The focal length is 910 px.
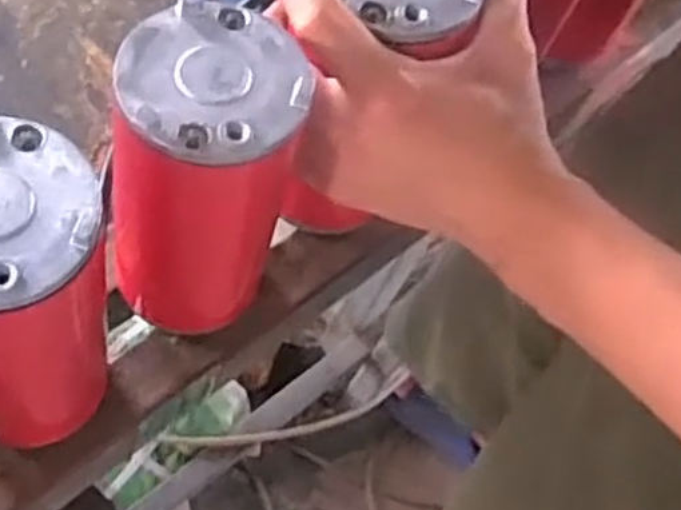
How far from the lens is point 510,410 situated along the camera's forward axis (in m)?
0.72

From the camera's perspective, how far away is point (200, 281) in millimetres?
479

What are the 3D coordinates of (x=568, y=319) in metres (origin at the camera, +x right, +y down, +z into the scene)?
(0.089, 0.026, 0.401)

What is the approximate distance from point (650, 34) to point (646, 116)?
106mm

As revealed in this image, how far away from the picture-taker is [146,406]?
45.2cm

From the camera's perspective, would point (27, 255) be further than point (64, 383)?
No

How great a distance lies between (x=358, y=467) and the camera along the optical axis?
132.0 centimetres

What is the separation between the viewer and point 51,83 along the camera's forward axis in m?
0.53

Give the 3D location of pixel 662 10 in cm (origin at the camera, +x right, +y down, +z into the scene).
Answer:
(21.2, -16.8, 67.3)

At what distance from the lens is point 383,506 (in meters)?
1.30

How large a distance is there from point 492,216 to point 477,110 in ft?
0.15

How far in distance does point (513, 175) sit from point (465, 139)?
0.082 feet

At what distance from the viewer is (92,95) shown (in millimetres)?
532

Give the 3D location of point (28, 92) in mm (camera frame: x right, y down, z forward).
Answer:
(-189, -99, 526)

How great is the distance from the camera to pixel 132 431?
0.45 meters

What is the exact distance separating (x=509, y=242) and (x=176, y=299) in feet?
0.55

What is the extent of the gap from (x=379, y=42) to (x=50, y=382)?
0.23m

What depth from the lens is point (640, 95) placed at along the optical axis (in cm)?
59.3

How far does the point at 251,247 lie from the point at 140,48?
0.17 meters
